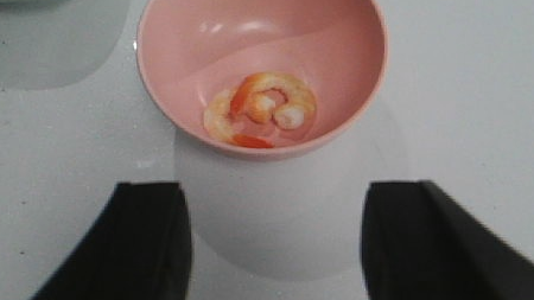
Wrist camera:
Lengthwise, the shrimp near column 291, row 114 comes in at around 4.6 centimeters.
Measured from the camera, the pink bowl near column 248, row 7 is 36.1 centimeters away.
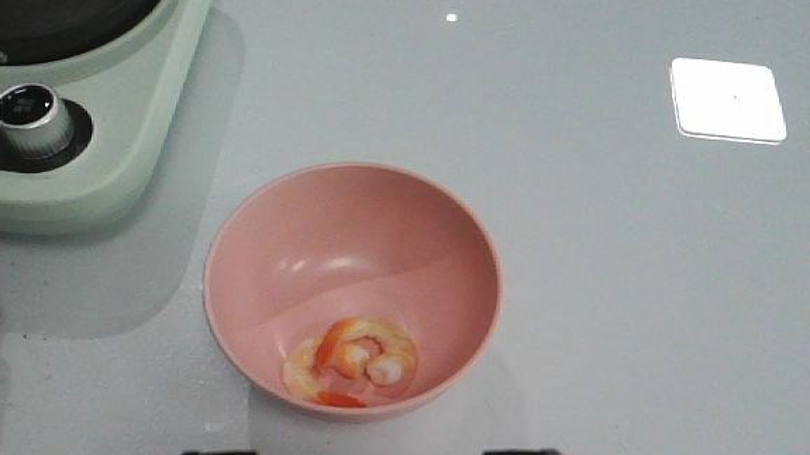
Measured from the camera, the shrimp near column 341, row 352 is 33.2 centimeters away.
